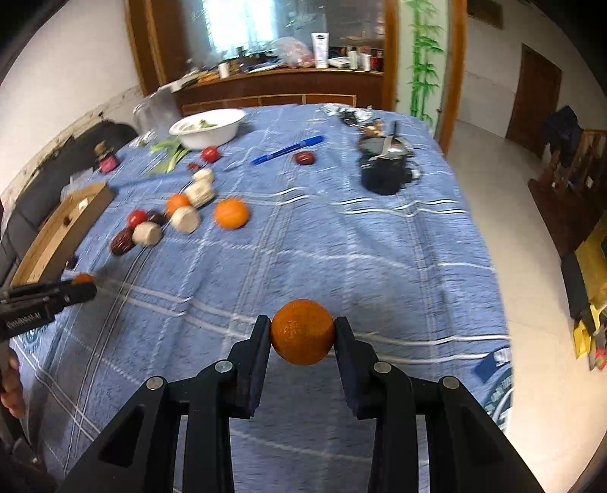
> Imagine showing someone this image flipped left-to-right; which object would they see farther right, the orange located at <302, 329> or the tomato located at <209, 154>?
The tomato
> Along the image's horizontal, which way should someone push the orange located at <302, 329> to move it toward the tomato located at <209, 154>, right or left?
Left
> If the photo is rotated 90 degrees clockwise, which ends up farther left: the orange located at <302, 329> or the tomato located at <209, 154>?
The orange
